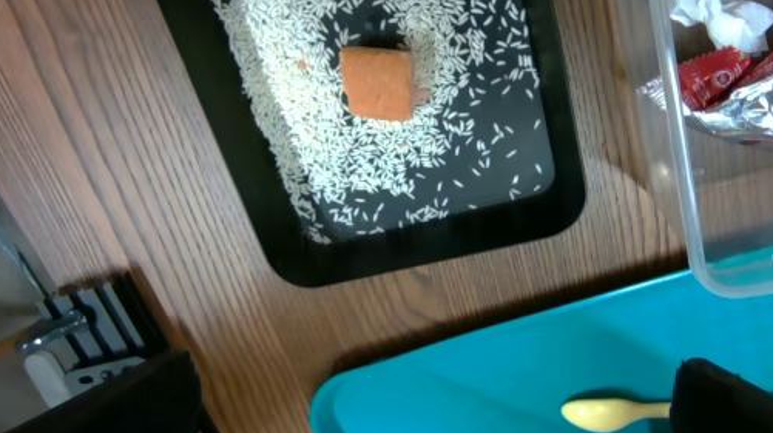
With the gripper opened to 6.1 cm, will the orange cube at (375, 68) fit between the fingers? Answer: Yes
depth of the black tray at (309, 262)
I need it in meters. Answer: 0.316 m
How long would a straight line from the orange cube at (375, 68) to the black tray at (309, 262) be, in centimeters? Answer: 13.0 cm
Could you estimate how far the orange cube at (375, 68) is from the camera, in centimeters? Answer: 26.4 cm
